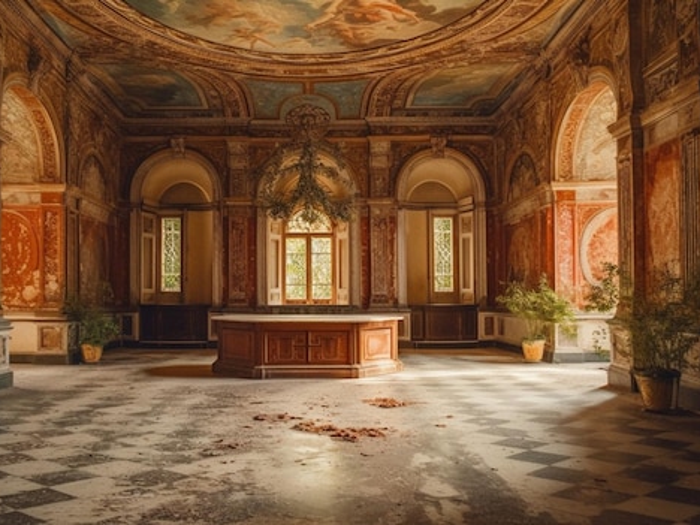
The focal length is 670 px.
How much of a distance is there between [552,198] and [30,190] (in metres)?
10.1

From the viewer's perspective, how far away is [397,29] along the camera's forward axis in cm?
1240

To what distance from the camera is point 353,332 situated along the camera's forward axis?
10939 mm

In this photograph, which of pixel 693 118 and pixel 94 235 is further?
pixel 94 235

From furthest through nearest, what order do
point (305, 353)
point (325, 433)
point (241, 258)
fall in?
1. point (241, 258)
2. point (305, 353)
3. point (325, 433)

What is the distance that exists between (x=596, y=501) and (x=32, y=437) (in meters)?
4.90

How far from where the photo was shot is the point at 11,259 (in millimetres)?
12596

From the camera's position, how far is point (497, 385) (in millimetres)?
10127

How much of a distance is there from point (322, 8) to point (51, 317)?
7613 millimetres

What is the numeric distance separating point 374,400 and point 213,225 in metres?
10.1

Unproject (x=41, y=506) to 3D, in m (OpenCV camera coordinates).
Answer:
(-1.95, 1.54, 4.12)

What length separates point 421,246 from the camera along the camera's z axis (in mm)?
19227

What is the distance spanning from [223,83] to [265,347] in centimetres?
733

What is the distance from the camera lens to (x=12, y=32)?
1028 cm

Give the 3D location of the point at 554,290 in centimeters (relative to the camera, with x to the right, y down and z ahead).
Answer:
(398, 56, 1336)

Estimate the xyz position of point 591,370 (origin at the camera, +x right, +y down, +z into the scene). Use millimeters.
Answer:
(4200, 1879, 11960)

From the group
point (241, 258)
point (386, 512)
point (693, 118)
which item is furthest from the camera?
point (241, 258)

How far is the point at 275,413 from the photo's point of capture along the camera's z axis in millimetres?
7630

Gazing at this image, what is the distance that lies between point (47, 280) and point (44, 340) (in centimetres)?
116

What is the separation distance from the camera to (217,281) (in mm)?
17347

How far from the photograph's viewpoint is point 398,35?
12747mm

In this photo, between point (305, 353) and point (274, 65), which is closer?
point (305, 353)

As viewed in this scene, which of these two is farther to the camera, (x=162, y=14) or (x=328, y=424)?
(x=162, y=14)
